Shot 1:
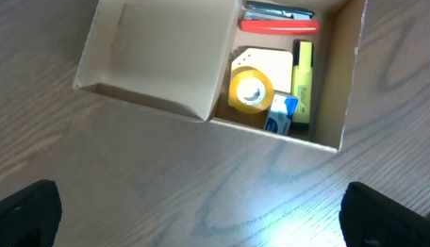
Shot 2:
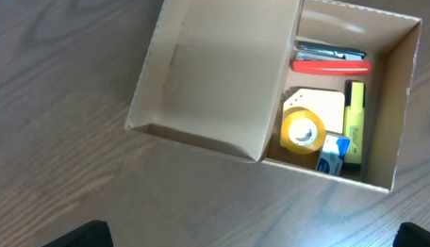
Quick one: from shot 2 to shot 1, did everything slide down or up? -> up
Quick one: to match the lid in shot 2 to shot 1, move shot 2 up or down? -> up
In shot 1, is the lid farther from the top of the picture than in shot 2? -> no
